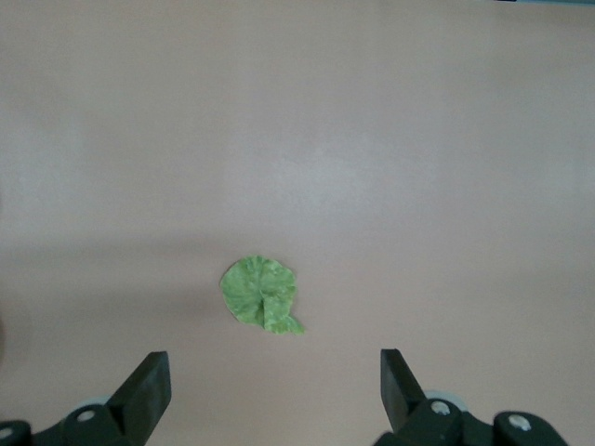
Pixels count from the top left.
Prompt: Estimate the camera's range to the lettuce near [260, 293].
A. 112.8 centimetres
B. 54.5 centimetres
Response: B

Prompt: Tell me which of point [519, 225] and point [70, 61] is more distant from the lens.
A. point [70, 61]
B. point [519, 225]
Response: B

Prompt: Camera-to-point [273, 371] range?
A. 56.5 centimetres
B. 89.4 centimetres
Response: A

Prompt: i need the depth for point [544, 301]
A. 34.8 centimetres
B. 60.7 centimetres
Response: B

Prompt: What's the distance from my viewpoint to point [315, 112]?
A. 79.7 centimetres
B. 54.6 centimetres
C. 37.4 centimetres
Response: B

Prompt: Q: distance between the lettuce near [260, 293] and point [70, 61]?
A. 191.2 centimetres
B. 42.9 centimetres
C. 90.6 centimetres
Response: B

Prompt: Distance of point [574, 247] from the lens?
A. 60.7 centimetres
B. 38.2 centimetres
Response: A

